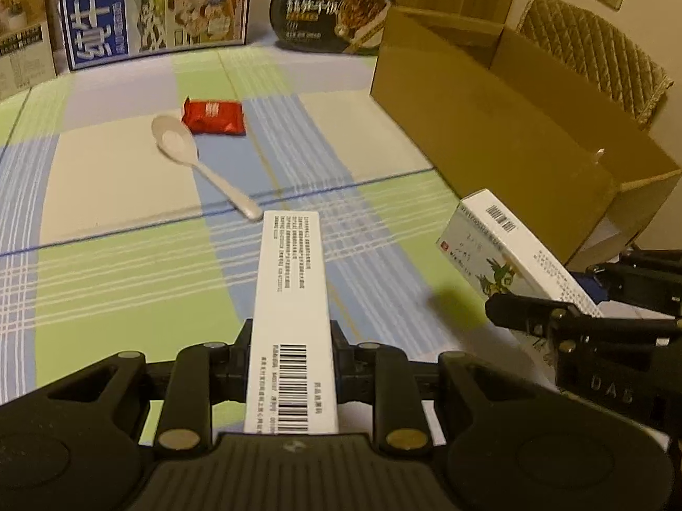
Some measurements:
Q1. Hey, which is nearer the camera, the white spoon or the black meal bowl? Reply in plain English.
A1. It looks like the white spoon is nearer.

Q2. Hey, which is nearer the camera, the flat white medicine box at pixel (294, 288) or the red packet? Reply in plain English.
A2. It looks like the flat white medicine box is nearer.

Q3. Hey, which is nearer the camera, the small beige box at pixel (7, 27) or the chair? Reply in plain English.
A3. It looks like the small beige box is nearer.

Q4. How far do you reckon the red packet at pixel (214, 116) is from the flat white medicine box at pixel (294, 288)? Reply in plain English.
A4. 29.7 cm or so.

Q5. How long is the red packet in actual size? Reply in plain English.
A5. Probably 6.3 cm.

